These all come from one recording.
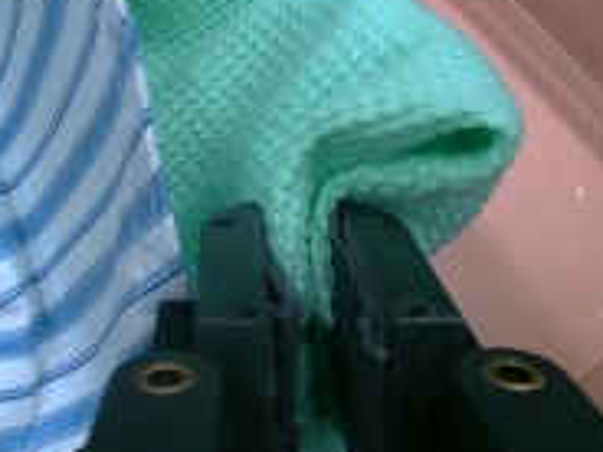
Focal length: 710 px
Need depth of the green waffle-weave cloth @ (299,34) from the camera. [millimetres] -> 104 millimeters.
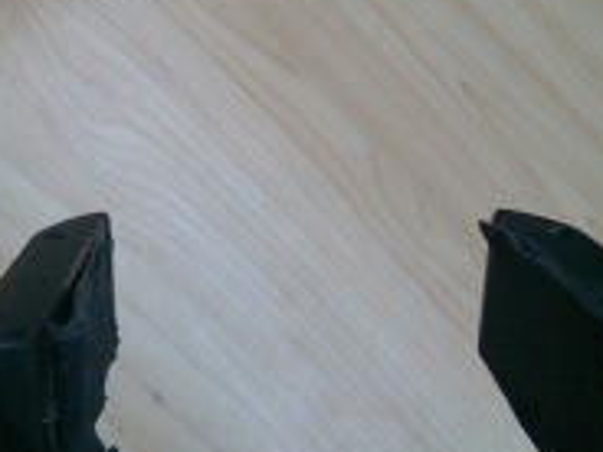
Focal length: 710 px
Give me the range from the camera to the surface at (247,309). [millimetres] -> 230 millimeters.
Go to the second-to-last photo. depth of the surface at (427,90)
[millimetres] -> 92 millimeters.
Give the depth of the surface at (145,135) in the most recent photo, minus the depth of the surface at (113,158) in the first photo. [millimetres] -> 151 millimeters.
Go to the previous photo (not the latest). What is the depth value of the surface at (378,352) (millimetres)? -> 74 millimeters.
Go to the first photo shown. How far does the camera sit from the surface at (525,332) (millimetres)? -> 220 millimeters.
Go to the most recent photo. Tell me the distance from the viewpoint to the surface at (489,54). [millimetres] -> 323 millimeters.
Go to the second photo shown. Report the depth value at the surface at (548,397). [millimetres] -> 87 millimeters.
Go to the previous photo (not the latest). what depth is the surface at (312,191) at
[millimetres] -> 95 millimeters.
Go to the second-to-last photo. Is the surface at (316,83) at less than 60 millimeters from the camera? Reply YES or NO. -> NO.
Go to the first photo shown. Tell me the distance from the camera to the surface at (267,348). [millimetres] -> 73 millimeters.
